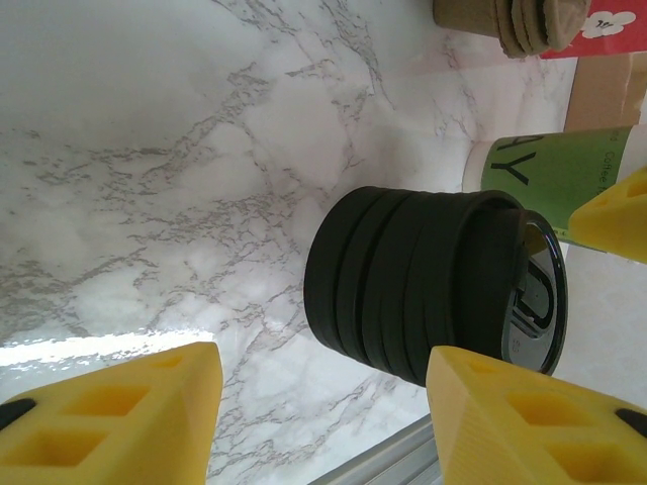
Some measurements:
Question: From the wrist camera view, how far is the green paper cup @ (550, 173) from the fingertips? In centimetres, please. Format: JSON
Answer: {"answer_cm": 22.2}

